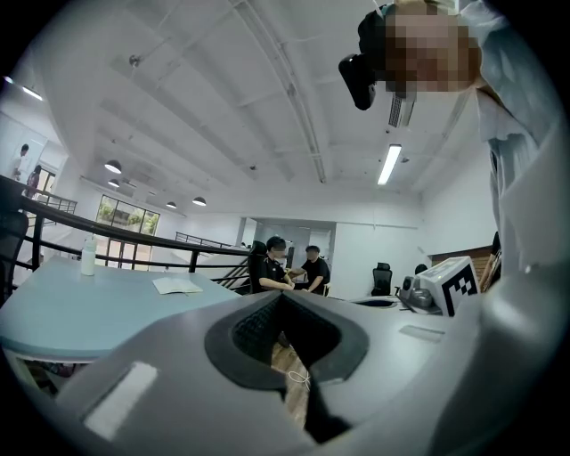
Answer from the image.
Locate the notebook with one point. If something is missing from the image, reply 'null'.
<177, 286>
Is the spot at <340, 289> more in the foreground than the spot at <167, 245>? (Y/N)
N
